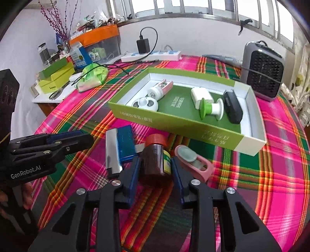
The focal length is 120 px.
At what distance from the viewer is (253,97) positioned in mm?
155

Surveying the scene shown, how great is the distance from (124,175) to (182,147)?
71mm

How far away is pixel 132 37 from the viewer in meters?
0.537

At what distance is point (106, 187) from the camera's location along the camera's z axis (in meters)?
0.070

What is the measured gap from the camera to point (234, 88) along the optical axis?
0.648 feet

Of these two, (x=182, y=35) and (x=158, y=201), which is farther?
(x=182, y=35)

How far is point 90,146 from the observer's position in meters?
0.131

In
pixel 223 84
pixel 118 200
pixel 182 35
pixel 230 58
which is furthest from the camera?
pixel 182 35

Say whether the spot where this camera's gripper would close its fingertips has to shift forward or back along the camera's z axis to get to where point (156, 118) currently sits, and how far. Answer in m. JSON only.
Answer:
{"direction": "forward", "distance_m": 0.029}

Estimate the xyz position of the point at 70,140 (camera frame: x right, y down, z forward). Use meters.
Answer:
(-0.092, 0.011, 0.107)

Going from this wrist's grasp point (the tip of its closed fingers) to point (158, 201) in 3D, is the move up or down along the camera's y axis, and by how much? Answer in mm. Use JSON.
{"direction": "down", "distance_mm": 40}

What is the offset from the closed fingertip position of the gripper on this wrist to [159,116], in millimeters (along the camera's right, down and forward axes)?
(6, -54, 24)

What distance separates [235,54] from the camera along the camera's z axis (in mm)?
410

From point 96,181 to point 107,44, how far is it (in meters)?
0.665

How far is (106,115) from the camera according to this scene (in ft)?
0.714

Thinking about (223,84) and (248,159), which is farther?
(223,84)

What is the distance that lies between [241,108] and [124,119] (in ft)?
0.635

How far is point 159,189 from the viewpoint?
0.122 metres

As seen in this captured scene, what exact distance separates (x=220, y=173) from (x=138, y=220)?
10.8cm

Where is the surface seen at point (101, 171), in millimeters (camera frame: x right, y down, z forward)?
(-71, 55, 143)

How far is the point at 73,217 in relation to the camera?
0.040 m

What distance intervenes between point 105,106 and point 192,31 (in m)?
0.557

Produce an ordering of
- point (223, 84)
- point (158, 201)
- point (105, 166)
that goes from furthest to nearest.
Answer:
point (223, 84) → point (105, 166) → point (158, 201)

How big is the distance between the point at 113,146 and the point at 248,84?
30.5cm

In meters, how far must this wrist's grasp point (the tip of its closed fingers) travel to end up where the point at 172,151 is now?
0.033

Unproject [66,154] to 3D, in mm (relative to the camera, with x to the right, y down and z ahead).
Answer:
(-90, 24, 96)

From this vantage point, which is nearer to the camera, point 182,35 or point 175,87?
point 175,87
